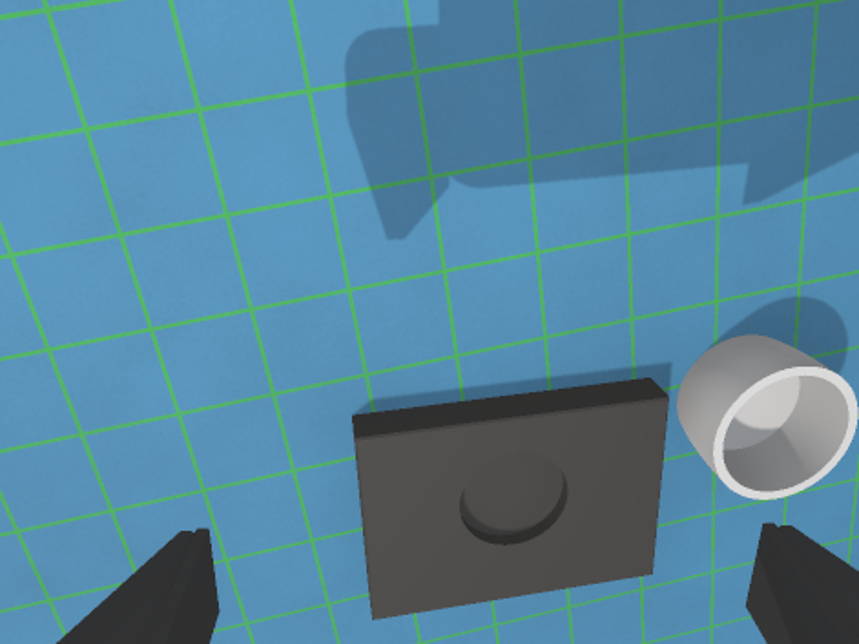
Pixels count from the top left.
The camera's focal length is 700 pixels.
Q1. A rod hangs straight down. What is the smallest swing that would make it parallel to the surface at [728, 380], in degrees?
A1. 2 degrees

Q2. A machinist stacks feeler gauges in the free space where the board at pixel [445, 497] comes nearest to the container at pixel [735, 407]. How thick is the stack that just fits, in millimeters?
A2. 6 mm

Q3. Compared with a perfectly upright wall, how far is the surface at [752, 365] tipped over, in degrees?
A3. 1 degree

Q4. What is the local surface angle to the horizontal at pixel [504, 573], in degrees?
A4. 0 degrees

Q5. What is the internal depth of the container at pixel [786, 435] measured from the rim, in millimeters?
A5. 16 mm

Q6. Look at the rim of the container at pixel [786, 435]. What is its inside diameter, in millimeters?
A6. 31 mm

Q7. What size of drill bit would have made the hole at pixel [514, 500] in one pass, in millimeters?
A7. 27 mm

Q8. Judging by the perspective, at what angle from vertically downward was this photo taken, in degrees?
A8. 26 degrees

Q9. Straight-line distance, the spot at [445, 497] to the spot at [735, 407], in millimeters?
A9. 68 mm

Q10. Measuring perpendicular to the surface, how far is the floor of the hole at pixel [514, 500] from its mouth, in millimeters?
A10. 4 mm

